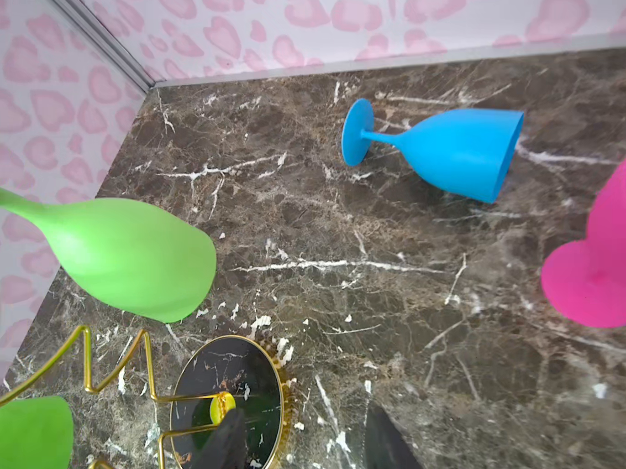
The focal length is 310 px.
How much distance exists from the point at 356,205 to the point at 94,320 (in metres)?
0.467

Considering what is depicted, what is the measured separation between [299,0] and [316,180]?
254 millimetres

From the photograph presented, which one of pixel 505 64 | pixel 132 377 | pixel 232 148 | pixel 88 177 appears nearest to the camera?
pixel 505 64

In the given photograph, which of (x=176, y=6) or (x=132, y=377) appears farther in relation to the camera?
(x=176, y=6)

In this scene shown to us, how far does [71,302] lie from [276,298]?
1.381 feet

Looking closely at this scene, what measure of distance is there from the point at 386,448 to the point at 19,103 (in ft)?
2.606

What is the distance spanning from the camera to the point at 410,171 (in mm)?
389

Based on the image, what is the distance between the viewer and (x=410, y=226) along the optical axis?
0.362 meters

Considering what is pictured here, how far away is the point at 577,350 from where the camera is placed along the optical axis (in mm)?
267

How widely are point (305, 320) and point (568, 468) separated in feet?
0.843

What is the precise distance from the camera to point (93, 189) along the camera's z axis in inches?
27.14

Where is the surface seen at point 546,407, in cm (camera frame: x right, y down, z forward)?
(19.7, 13.8, 25.9)

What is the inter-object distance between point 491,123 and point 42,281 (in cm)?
82.7

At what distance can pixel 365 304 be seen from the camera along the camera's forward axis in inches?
13.64

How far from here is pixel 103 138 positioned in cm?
69.5

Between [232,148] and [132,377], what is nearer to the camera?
[132,377]

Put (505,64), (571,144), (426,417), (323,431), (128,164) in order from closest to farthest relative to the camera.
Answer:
(426,417), (323,431), (571,144), (505,64), (128,164)

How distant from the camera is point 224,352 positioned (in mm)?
365

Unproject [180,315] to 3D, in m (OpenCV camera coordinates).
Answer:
(-0.111, 0.064, 0.250)

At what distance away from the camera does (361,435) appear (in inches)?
11.73

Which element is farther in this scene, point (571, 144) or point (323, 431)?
point (571, 144)

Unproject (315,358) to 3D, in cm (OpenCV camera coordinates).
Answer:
(0.2, 13.3, 34.3)

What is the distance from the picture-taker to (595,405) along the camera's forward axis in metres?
0.249
